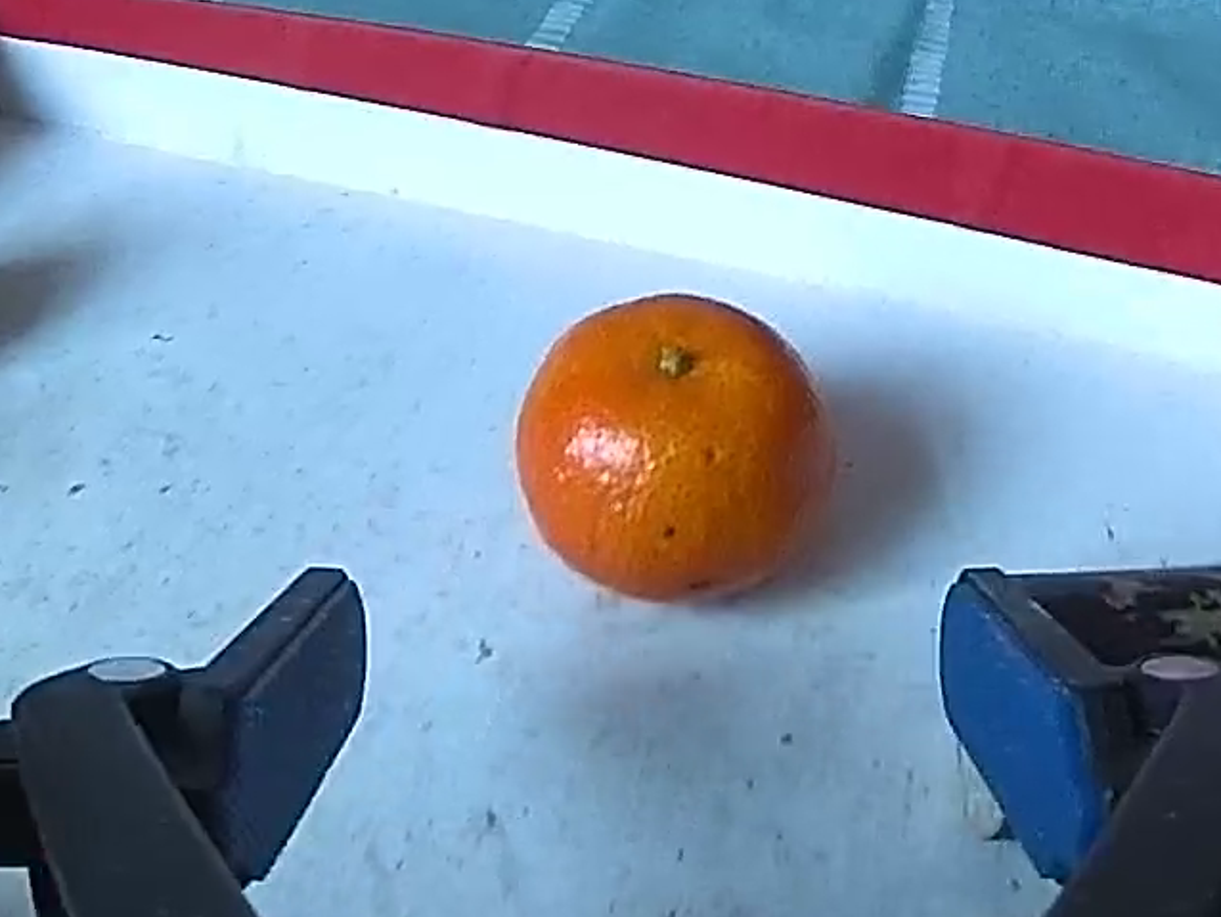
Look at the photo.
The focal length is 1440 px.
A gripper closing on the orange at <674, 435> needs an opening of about 0.042 m.
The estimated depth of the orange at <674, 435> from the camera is 0.183 m.
